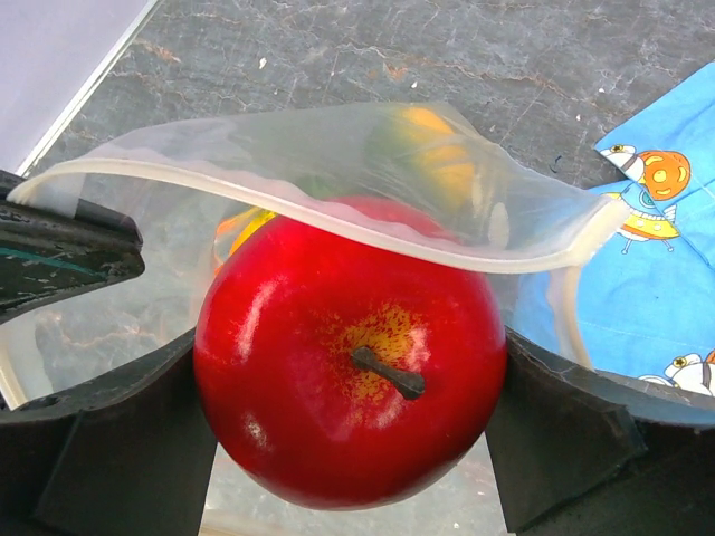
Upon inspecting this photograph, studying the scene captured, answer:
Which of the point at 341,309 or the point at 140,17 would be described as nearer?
the point at 341,309

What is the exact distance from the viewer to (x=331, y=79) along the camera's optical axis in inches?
14.41

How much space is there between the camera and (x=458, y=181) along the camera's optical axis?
0.32 m

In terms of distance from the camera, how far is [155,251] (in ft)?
1.29

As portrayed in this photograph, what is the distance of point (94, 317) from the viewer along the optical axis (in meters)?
0.40

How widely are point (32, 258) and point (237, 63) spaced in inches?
14.03

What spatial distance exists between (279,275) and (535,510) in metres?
0.08

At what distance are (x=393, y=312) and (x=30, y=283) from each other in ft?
0.28

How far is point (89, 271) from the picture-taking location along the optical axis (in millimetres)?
108

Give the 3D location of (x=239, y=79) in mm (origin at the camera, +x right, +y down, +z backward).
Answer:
(-107, -172, -394)

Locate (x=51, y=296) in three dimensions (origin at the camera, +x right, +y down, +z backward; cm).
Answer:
(-7.7, 0.7, -10.9)

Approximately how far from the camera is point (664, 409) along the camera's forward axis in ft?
0.23

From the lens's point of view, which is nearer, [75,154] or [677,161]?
[677,161]

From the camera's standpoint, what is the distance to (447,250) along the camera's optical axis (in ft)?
0.33

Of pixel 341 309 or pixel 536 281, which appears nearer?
pixel 341 309

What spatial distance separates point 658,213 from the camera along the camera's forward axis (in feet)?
0.91
